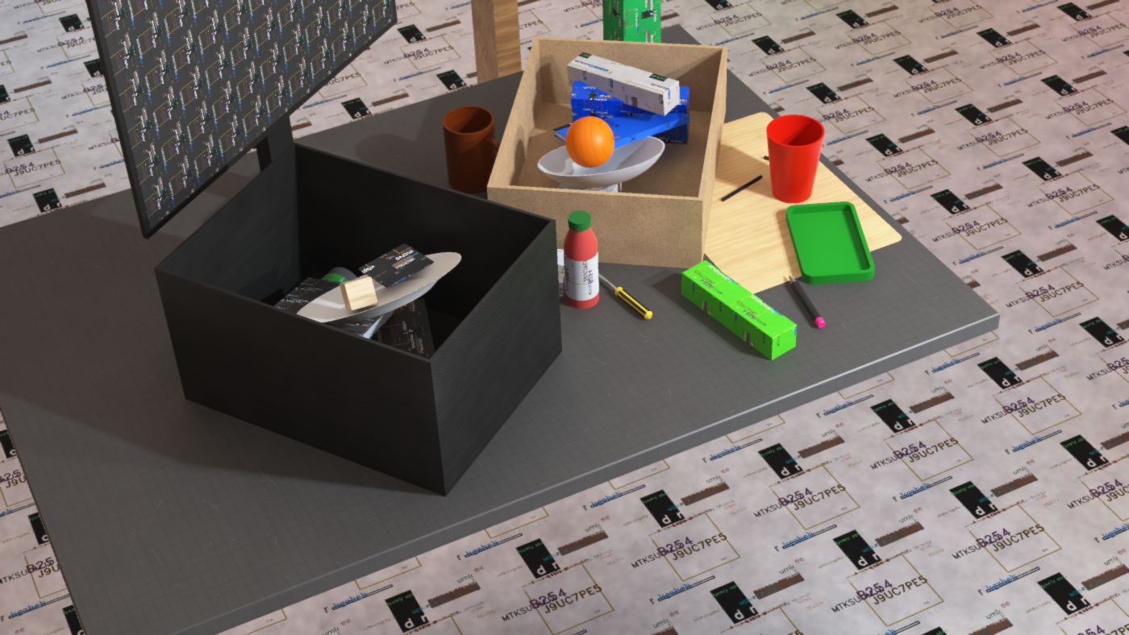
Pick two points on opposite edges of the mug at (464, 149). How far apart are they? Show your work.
Physical span ≈ 8.0 cm
Edge pixels: (445, 152), (499, 146)
Span in pixels = √((499 − 445)² + (152 − 146)²) = 54 px
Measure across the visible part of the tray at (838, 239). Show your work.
Physical span ≈ 10.6 cm
Edge pixels: (795, 252), (863, 233)
Span in pixels = √((863 − 795)² + (252 − 233)²) = 71 px
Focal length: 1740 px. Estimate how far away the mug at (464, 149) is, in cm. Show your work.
Depth = focal length × physical span ÷ span in pixels = 1740 × 8.0 ÷ 54 = 257.8 cm
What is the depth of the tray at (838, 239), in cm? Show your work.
Depth = focal length × physical span ÷ span in pixels = 1740 × 10.6 ÷ 71 = 259.8 cm
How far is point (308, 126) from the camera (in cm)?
415.5
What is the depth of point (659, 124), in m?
2.602
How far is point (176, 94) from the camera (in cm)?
227.5
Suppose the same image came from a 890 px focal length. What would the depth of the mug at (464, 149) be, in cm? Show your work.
Depth = focal length × physical span ÷ span in pixels = 890 × 8.0 ÷ 54 = 131.9 cm
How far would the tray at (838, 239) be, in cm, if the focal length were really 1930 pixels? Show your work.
Depth = focal length × physical span ÷ span in pixels = 1930 × 10.6 ÷ 71 = 288.1 cm
